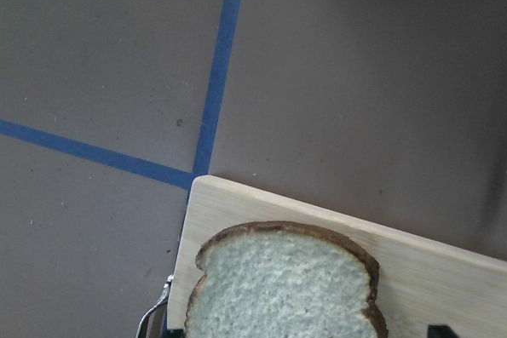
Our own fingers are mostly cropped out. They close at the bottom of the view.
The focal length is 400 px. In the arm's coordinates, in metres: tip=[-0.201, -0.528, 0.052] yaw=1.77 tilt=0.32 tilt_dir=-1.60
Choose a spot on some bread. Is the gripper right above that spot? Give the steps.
Bread: at (285, 321)
Spot straight below the gripper: (315, 316)
Error right in the image ≈ -0.015 m
Error up in the image ≈ -0.004 m
Image right, in the arm's axes = (cos(yaw), sin(yaw)) = (cos(1.77), sin(1.77)) = (-0.198, 0.980)
Image up, in the arm's axes = (-sin(yaw), cos(yaw)) = (-0.980, -0.198)
Move = error right × image right + error up × image up = -0.015 × (-0.198, 0.980) + (-0.004) × (-0.980, -0.198) = (0.007, -0.014) m
Goal = tip + move = (-0.201, -0.528) + (0.007, -0.014) = (-0.194, -0.542) m
Length of the move = √(0.007² + (-0.014)²) = 0.016 m
Lined up (within 0.02 m)? 0.016 < 0.02, so yes
